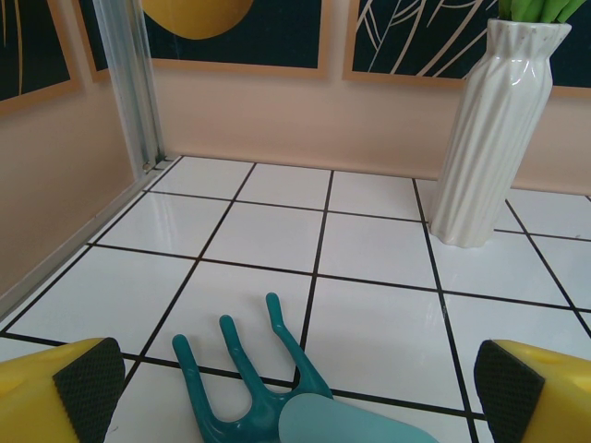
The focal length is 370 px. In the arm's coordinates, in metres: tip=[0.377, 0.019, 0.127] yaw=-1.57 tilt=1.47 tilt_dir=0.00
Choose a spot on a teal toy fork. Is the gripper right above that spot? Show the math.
Teal toy fork: pixel (257, 426)
Where the gripper would land: below the picture
Offset right in the picture ≈ -0.017 m
Offset up in the picture ≈ 0.043 m
Picture right, in the arm's axes = (cos(yaw), sin(yaw)) = (cos(-1.57), sin(-1.57)) = (0.001, -1.000)
Picture up, in the arm's axes = (-sin(yaw), cos(yaw)) = (1.000, 0.001)
Move = offset right * picture right + offset up * picture up = -0.017 * (0.001, -1.000) + 0.043 * (1.000, 0.001) = (0.043, 0.017) m
New position = tip + move = (0.377, 0.019) + (0.043, 0.017) = (0.420, 0.036) m
Length of the move = sqrt(0.043^2 + 0.017^2) = 0.046 m
Lined up (within 0.02 m)? 0.046 >= 0.02, so no
